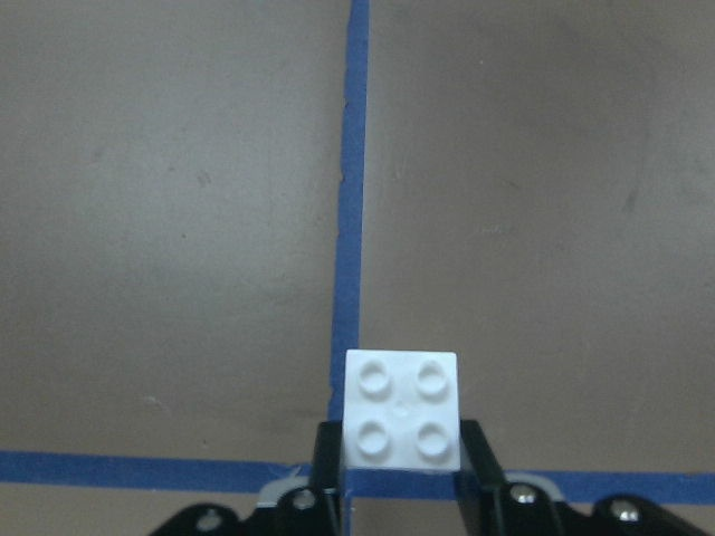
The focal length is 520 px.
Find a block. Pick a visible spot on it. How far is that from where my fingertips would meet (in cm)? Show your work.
Where the fingertips would meet: at (398, 455), depth ≈ 16.0 cm
Block: at (400, 418), depth ≈ 14.0 cm
Forward = object depth − fingertip depth = 14.0 − 16.0 = -2.0 cm
Right of the fingertips ≈ -0.1 cm
Down from the fingertips ≈ -1.7 cm
Straight-line distance = √(forward² + right² + down²) = √((-2.0)² + (-0.1)² + (-1.7)²) = 2.6 cm
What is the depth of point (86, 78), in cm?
22.7
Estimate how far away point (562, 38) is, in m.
0.241
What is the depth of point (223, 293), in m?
0.195
